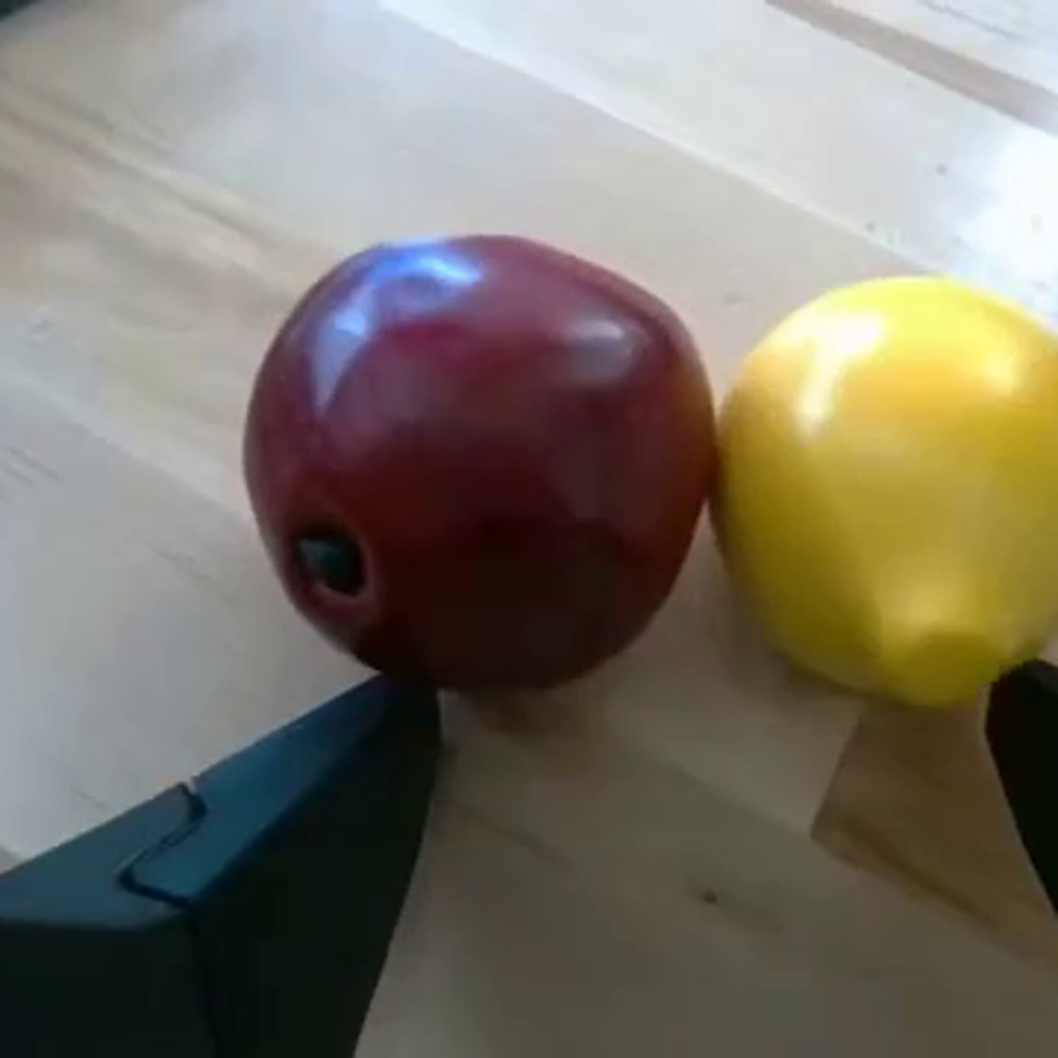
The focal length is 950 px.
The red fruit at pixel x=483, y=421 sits 3.3 in from the camera.
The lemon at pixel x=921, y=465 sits 3.5 in from the camera.
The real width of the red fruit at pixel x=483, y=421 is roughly 1.7 in.
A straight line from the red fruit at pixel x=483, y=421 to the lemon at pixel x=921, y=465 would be 1.6 in long.
